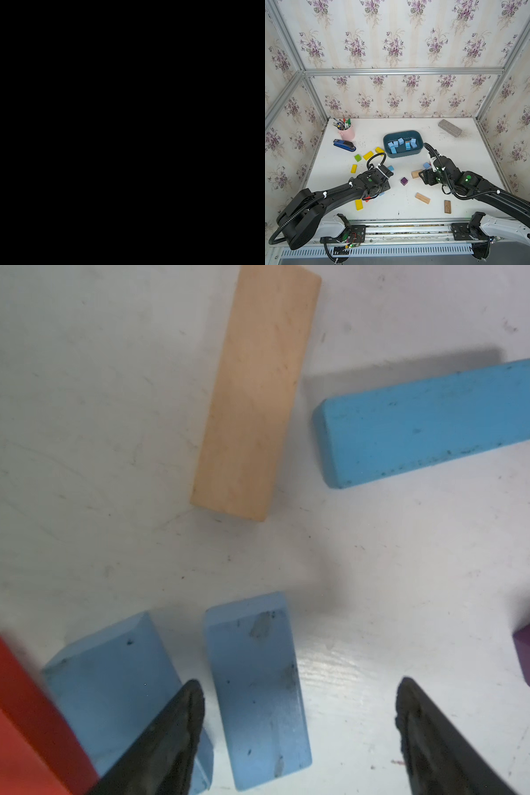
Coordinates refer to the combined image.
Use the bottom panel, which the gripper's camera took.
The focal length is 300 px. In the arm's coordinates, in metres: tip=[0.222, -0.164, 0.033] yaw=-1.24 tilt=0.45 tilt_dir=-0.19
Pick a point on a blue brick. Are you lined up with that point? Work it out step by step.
Blue brick: pixel (257, 692)
Going straight down, the gripper lands at: (293, 673)
Gap right in the image ≈ -0.013 m
Gap up in the image ≈ -0.005 m
Image right, in the arm's axes = (cos(yaw), sin(yaw)) = (cos(-1.24), sin(-1.24)) = (0.325, -0.946)
Image up, in the arm's axes = (-sin(yaw), cos(yaw)) = (0.946, 0.325)
Move = gap right · image right + gap up · image up = -0.013 · (0.325, -0.946) + (-0.005) · (0.946, 0.325) = (-0.009, 0.011) m
New position = tip + move = (0.222, -0.164) + (-0.009, 0.011) = (0.213, -0.153) m
Length of the move = √((-0.009)² + 0.011²) = 0.014 m
Lined up (within 0.02 m)? 0.014 < 0.02, so yes
